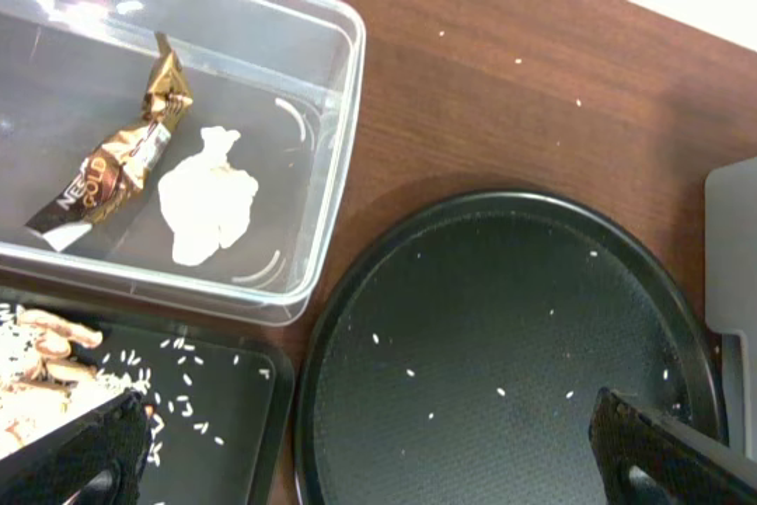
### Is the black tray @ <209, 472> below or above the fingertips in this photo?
The black tray @ <209, 472> appears below the fingertips in the photo.

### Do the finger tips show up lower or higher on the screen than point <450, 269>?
In the image, the finger tips appear lower than point <450, 269>.

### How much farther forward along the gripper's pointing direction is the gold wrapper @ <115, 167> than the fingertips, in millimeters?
The axial distance from the jaws to the gold wrapper @ <115, 167> is 217 millimeters.

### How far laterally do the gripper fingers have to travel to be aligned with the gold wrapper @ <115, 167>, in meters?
To line the gripper up with the gold wrapper @ <115, 167>, it needs to move 0.168 meters left.

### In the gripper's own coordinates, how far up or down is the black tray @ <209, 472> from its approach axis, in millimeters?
The up/down move of the end effector in its own frame that lines it up with the black tray @ <209, 472> is 189 millimeters down.

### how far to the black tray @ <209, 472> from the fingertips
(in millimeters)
The straight-line distance between the gripper tips and the black tray @ <209, 472> is 255 millimeters.

